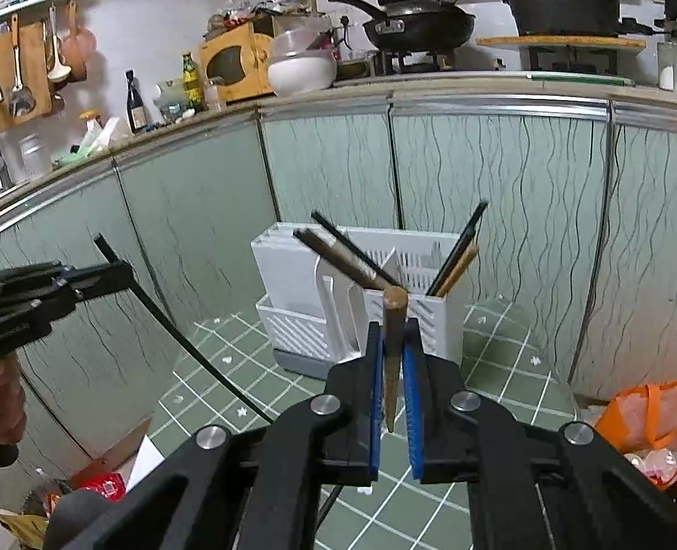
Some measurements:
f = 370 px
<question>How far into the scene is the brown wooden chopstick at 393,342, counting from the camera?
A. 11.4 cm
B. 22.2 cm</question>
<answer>A</answer>
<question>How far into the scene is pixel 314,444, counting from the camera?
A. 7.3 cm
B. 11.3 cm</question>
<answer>A</answer>
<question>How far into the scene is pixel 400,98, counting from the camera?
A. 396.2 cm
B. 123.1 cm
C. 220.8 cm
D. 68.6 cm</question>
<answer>D</answer>
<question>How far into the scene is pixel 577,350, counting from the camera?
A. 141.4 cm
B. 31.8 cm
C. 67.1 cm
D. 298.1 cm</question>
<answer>C</answer>
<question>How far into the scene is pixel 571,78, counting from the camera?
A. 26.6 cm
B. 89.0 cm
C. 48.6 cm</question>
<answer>C</answer>
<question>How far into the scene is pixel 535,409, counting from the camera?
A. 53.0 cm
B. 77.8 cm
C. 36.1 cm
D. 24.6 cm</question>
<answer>C</answer>
